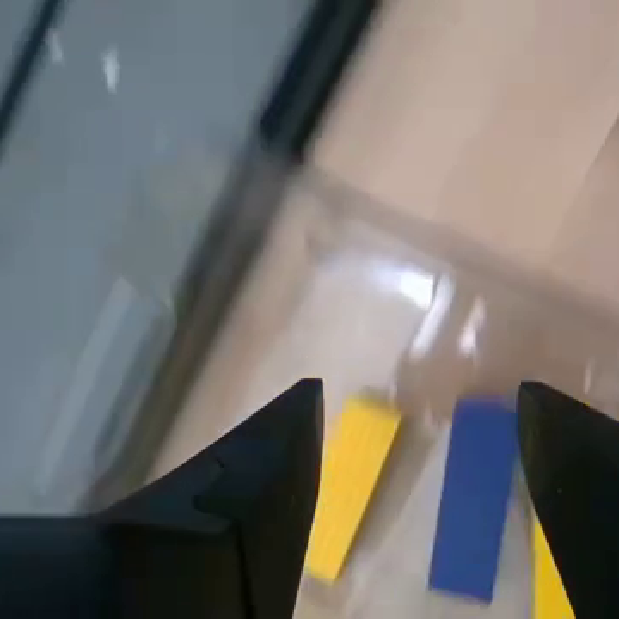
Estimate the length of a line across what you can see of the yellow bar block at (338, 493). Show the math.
Real size ≈ 7.4 cm
Endpoints: (308, 571), (374, 403)
Size in the image = √((374 − 308)² + (571 − 403)²) = 180 px
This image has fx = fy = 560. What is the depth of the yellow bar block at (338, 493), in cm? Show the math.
Distance = focal length × real size / size in the image = 560 × 7.4 / 180 = 23.0 cm
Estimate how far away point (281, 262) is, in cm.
25.1
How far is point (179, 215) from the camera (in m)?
0.297
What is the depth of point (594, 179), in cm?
22.1
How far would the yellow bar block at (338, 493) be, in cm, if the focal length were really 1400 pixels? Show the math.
Distance = focal length × real size / size in the image = 1400 × 7.4 / 180 = 57.6 cm
